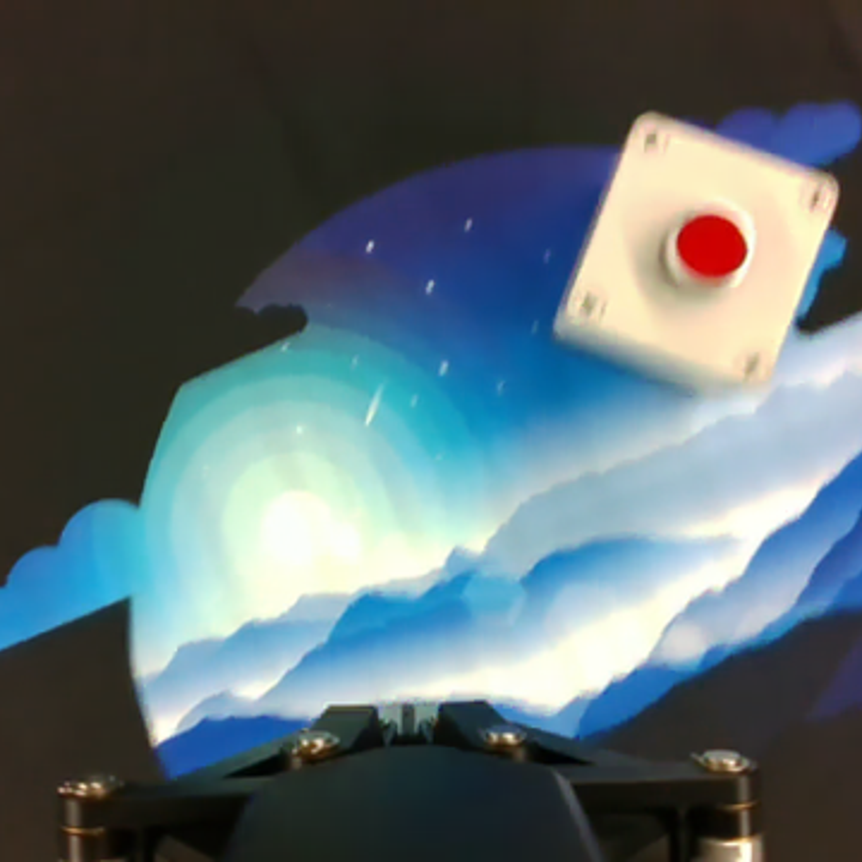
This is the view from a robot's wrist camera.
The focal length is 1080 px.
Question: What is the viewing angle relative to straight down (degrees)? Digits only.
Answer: 1

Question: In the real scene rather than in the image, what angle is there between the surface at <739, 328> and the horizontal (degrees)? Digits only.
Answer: 1

